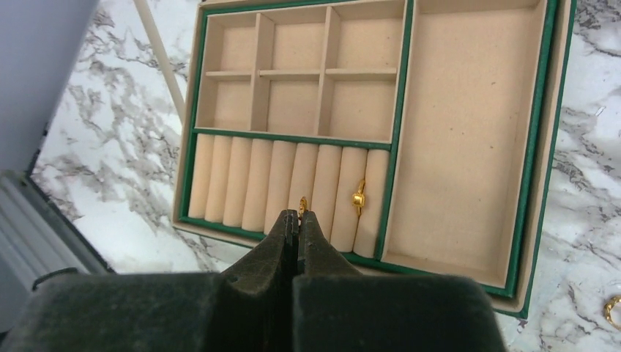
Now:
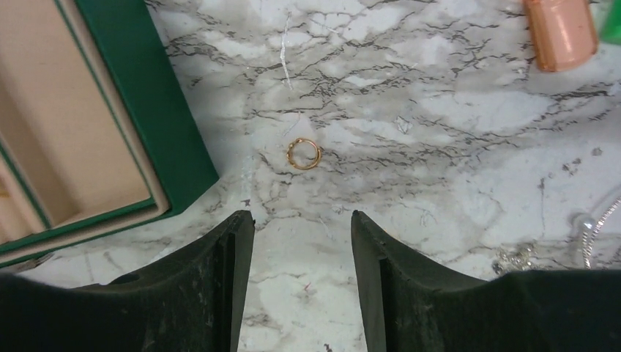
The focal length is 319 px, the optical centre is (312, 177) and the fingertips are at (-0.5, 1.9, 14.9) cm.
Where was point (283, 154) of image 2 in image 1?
[598, 300]
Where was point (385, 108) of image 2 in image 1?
out of view
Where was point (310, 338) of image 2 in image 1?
out of view
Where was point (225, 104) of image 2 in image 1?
[560, 223]
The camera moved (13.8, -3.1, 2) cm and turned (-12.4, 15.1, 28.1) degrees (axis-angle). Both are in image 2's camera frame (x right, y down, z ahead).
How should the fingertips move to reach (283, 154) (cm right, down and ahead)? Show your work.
Same point in image 1: (598, 300)
Lens distortion: small
Corrected for the turn = (598, 300) rotated by (12.4, -15.1, -28.1) degrees = (476, 112)
Parallax in x = 476 - 283 = 193 px
Pixels from centre = 476 - 312 = 164 px
Depth = (focal length * move right - pixels from centre * move ahead) / parallax = (319 * 13.8 - 164 * 2) / 193 = (4402.2 - 328) / 193 = 4074.2 / 193 = 21.1 cm
Right of the camera = (x - centre x) * depth / focal length = (283 - 312) * 21.1 / 319 = -1.9 cm
Down from the camera = (y - centre y) * depth / focal length = (154 - 177) * 21.1 / 319 = -1.5 cm
Offset = (right, down, depth) - fingertips = (-1.9, -1.5, 21.1) - (-0.5, 1.9, 14.9) = (-1.4, -3.4, 6.2) cm
Would the fingertips close on that exact spot? no
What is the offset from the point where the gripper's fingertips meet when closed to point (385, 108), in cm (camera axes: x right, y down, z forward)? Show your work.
Same point in image 1: out of view, so can't triangulate
Estimated depth ≈ 19.5 cm
Right of the camera = (x - centre x) * depth / focal length = (385 - 312) * 19.5 / 319 = 4.5 cm
Down from the camera = (y - centre y) * depth / focal length = (108 - 177) * 19.5 / 319 = -4.2 cm
Offset = (right, down, depth) - fingertips = (4.5, -4.2, 19.5) - (-0.5, 1.9, 14.9) = (5.0, -6.1, 4.6) cm
Would the fingertips close on that exact spot? no
